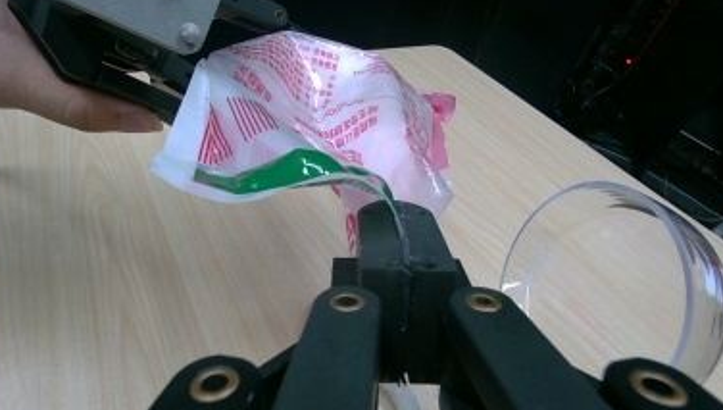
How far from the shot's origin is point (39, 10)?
14.1 cm

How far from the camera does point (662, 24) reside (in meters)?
1.626

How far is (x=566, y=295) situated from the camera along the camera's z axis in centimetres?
33.6

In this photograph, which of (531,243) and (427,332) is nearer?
(427,332)

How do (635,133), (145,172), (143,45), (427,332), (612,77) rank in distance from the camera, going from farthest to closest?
(612,77)
(635,133)
(145,172)
(143,45)
(427,332)

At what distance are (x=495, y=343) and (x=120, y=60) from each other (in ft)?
0.552

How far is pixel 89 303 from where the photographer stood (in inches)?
10.25

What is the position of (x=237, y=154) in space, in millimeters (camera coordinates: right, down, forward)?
(-42, -17, 141)

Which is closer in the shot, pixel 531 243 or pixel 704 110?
pixel 531 243

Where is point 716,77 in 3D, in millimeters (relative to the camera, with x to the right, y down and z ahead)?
(1067, -382, 1269)

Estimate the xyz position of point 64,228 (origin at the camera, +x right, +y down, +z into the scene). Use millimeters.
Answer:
(-216, 17, 298)

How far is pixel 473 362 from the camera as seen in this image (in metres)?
0.063

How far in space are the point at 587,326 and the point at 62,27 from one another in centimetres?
36.1

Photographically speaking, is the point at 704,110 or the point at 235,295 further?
the point at 704,110

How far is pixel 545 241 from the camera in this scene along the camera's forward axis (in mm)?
172

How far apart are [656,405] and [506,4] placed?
1.622m

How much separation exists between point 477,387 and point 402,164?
0.097m

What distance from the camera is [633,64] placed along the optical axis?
5.612 feet

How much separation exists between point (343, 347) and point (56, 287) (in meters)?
0.282

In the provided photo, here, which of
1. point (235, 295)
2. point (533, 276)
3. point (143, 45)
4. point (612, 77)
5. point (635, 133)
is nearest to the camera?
point (143, 45)

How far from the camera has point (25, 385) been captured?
22.1cm

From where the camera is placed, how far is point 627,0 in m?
1.668

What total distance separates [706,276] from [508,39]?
61.85 inches
